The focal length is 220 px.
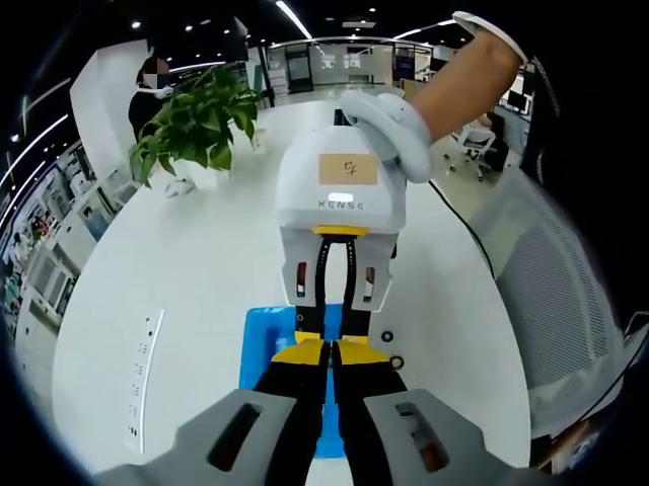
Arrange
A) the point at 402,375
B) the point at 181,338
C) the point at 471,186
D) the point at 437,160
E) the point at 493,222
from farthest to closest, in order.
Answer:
the point at 437,160, the point at 471,186, the point at 493,222, the point at 181,338, the point at 402,375

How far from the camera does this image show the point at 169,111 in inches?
14.04

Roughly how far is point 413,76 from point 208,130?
605.0 cm

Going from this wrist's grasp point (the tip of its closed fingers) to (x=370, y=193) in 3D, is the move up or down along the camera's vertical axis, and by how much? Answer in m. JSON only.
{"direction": "up", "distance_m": 0.079}

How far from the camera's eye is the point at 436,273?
0.30m

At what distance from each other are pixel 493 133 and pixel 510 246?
189.6 cm

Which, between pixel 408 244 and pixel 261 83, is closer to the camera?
pixel 408 244

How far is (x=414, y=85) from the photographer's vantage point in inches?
143.70

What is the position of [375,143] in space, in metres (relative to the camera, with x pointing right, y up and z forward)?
(0.024, 0.048, 0.094)

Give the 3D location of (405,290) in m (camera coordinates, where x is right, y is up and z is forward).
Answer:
(0.112, -0.068, 0.288)

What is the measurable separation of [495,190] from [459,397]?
0.35m

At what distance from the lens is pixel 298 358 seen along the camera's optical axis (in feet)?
0.27

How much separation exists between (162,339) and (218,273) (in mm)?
161

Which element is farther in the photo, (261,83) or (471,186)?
(471,186)

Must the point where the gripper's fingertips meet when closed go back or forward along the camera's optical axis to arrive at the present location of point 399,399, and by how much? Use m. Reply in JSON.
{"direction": "back", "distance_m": 0.066}

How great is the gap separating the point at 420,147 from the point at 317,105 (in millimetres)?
1430

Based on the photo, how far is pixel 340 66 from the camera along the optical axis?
4.10 meters

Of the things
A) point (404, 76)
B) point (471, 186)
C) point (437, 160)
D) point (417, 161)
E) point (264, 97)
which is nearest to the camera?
point (417, 161)

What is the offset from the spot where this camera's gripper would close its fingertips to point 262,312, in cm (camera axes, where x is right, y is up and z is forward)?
(-7.8, -2.1, 11.4)

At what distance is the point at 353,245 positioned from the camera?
15.1cm

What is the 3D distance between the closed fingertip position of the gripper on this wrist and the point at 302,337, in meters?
0.05

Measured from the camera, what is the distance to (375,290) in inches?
5.99

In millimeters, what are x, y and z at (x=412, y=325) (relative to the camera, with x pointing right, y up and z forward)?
(112, -109, 250)

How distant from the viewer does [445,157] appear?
82.73 inches

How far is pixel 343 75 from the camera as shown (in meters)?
4.30

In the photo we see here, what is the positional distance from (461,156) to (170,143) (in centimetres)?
283.7
